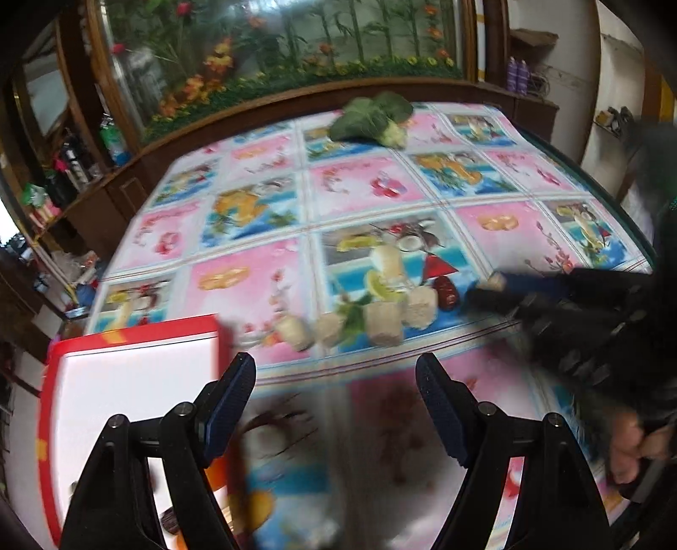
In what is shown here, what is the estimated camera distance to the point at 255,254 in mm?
250

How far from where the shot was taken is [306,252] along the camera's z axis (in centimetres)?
24.0

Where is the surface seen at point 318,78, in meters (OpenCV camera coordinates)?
(-0.081, -0.961, 0.927)

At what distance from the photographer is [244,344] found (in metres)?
0.190

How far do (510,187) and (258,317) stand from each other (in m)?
0.341

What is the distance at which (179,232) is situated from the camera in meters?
0.301

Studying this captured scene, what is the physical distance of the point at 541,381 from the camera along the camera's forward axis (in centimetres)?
13.5

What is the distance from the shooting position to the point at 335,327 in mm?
173

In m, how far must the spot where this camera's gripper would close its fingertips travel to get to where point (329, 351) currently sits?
0.049

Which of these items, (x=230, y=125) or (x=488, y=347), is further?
(x=230, y=125)

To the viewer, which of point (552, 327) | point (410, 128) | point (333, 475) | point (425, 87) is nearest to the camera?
point (552, 327)

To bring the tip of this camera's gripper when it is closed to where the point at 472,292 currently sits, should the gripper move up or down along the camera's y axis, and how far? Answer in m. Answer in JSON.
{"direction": "up", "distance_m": 0.031}

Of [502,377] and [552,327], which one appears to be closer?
[552,327]

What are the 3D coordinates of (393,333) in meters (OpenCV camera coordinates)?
(0.035, 0.029, 0.156)

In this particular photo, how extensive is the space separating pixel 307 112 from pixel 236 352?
1.177 metres

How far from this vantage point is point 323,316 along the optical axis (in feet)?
0.594

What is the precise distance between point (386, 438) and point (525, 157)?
48.3cm

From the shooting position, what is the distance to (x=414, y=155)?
1.113ft

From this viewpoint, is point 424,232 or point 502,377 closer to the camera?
point 502,377

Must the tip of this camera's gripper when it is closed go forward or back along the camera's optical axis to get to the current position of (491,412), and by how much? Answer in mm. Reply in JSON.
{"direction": "back", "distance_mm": 63}

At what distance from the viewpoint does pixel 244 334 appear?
0.642 ft

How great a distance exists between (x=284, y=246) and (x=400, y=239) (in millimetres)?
111

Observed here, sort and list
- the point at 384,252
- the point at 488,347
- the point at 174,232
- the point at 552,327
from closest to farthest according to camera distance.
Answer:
the point at 552,327 → the point at 488,347 → the point at 384,252 → the point at 174,232

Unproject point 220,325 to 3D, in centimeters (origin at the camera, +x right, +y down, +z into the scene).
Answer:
(-8.4, 2.8, 17.4)

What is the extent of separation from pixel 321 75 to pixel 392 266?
46.99 inches

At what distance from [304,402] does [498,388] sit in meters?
0.131

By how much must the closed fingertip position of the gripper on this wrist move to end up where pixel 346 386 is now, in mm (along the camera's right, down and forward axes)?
(7, 31, 31)
